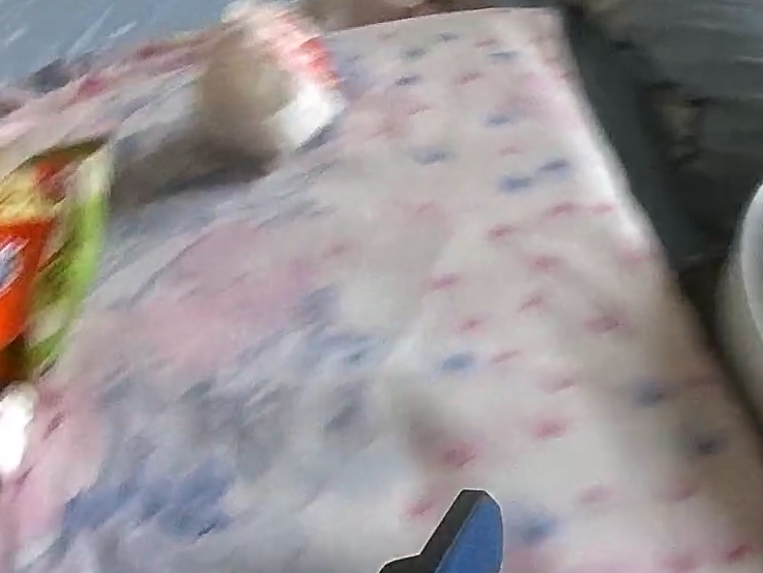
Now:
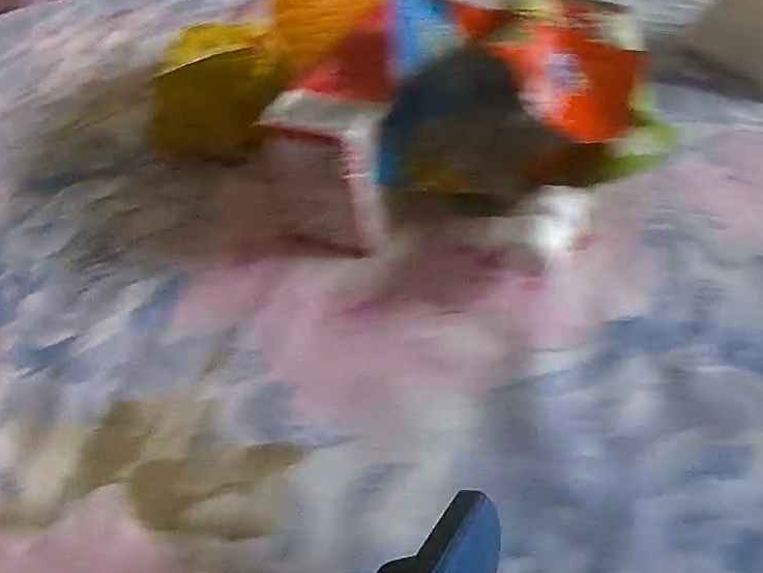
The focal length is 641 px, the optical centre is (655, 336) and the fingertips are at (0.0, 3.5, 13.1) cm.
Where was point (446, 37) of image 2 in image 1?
out of view
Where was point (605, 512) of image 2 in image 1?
out of view
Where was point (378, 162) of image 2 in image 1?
out of view
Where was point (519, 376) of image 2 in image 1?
[13, 571]
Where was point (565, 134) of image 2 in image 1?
out of view
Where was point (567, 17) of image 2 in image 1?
[37, 187]
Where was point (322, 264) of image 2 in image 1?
out of view
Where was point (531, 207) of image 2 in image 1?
out of view
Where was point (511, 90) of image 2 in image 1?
out of view
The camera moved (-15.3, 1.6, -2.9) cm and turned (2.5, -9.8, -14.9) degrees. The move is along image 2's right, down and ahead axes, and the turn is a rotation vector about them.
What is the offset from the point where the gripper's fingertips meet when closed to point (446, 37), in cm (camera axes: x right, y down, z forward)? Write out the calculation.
Match in image 1: out of view, so can't triangulate
Depth by eye ≈ 17.8 cm
Right of the camera ≈ -6.6 cm
Down from the camera ≈ -9.4 cm
Offset = (right, down, depth) - fingertips = (-6.6, -9.4, 17.8) - (0.0, 3.5, 13.1) = (-6.6, -12.9, 4.7) cm
Would the fingertips close on that exact spot? no
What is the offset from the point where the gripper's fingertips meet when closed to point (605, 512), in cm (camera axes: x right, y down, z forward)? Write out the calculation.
Match in image 1: out of view, so can't triangulate
Depth by eye ≈ 15.2 cm
Right of the camera = (x - centre x) · depth / focal length = (605 - 655) · 15.2 / 641 = -1.2 cm
Down from the camera = (y - centre y) · depth / focal length = (512 - 336) · 15.2 / 641 = 4.2 cm
Offset = (right, down, depth) - fingertips = (-1.2, 4.2, 15.2) - (0.0, 3.5, 13.1) = (-1.2, 0.7, 2.1) cm
Would the fingertips close on that exact spot? no
